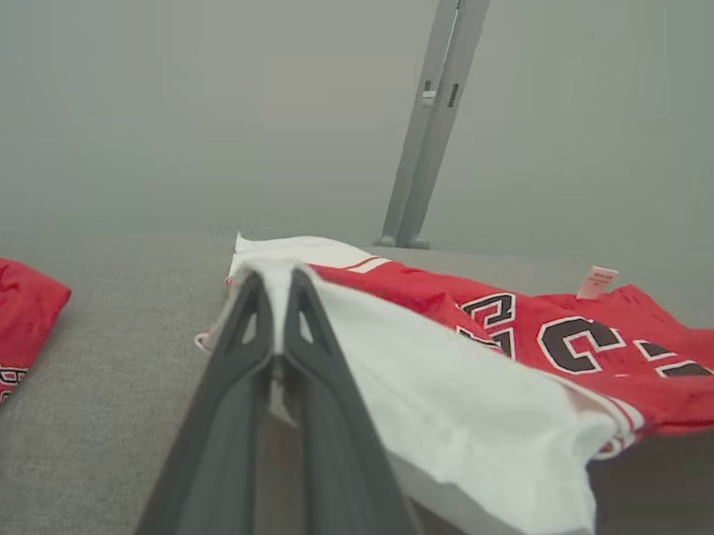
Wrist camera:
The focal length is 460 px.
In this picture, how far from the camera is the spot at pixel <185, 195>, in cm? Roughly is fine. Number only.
70
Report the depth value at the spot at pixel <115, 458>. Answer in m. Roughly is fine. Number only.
0.21
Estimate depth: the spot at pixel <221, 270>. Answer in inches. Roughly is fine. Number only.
15
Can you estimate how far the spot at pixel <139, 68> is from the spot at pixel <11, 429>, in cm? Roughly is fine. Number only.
55
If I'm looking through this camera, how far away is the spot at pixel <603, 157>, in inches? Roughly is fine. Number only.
34
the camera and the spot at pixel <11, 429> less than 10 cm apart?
nope
